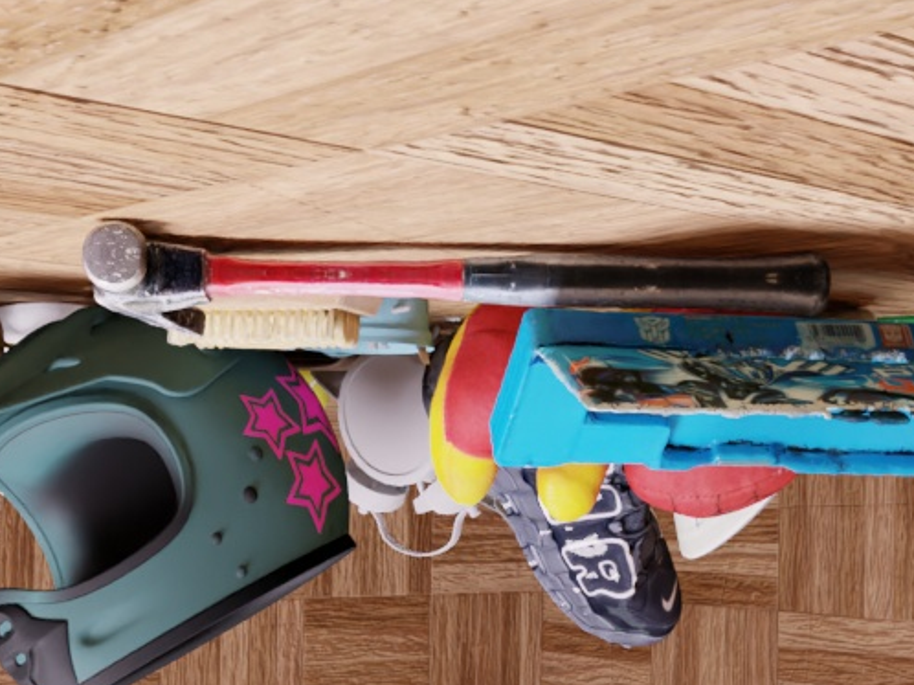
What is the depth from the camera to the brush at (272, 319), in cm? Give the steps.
Edge pixels: (168, 326), (360, 325)
Actual size across the view ≈ 10.0 cm
Apparent size = √((360 - 168)² + (326 - 325)²) = 192 px
Focal length ≈ 1680 px
Depth = focal length · actual size / apparent size = 1680 · 10.0 / 192 = 87.5 cm
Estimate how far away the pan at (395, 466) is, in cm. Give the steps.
Edge pixels: (321, 399), (671, 603)
Actual size across the view ≈ 31.2 cm
Apparent size = √((671 - 321)² + (603 - 399)²) = 405 px
Depth = focal length · actual size / apparent size = 1680 · 31.2 / 405 = 129.4 cm
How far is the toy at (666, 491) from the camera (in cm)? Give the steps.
Edge pixels: (463, 319), (760, 501)
Actual size across the view ≈ 18.3 cm
Apparent size = √((760 - 463)² + (501 - 319)²) = 348 px
Depth = focal length · actual size / apparent size = 1680 · 18.3 / 348 = 88.3 cm
